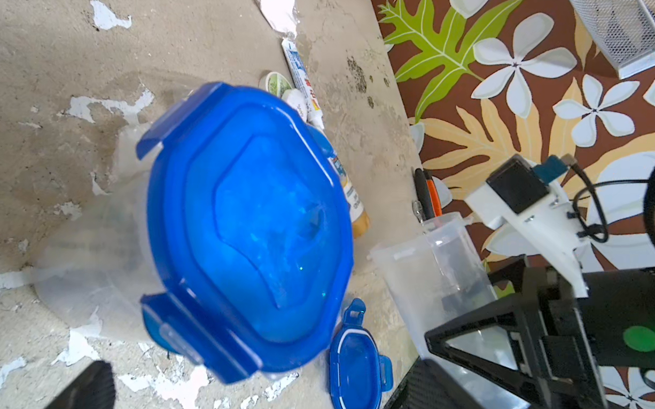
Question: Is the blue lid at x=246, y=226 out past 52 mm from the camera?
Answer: yep

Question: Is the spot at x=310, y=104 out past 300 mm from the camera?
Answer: yep

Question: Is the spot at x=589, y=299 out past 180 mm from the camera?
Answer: yep

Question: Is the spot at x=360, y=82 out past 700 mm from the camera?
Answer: nope

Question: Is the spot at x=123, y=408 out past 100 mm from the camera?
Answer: yep

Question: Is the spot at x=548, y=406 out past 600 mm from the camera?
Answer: nope

